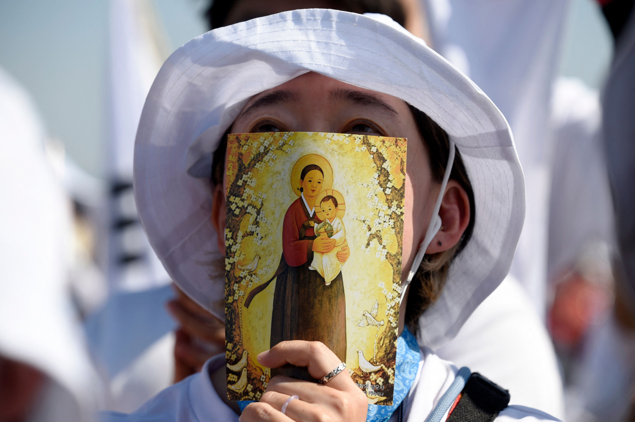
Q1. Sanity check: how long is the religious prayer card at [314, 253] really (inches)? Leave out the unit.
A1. 5.5

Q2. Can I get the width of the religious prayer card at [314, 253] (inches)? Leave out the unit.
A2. 3.9

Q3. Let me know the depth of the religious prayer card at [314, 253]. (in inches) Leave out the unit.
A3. 15.4

